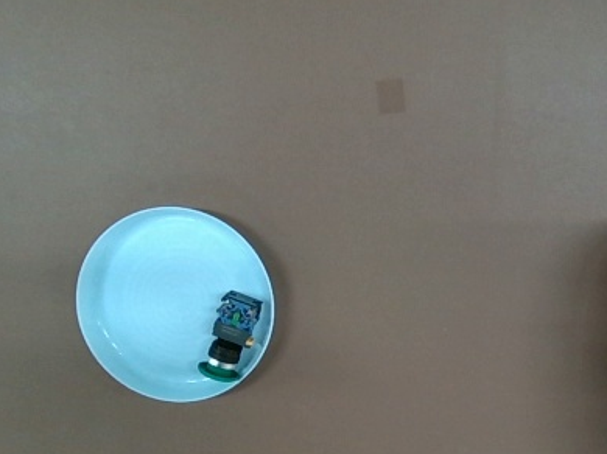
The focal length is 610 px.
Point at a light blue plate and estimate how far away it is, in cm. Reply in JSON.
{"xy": [157, 271], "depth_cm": 56.6}
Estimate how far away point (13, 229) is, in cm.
57.0
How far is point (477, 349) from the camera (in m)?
0.571
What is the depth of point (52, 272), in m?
0.574
